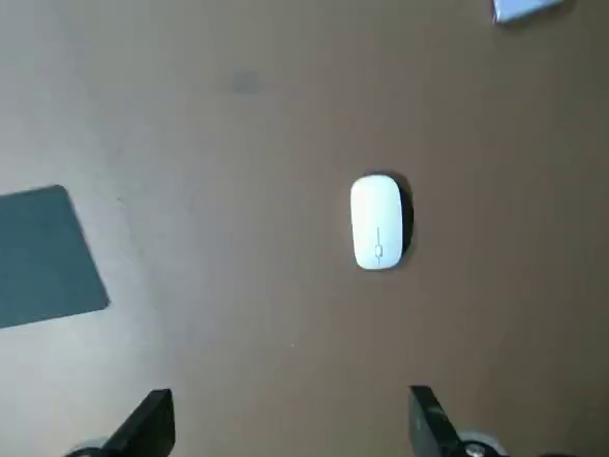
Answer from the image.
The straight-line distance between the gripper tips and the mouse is 0.335 m.
